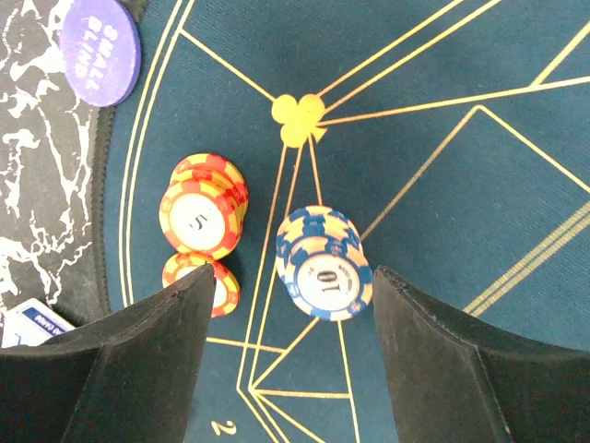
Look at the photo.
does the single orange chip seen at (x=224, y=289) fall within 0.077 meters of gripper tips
yep
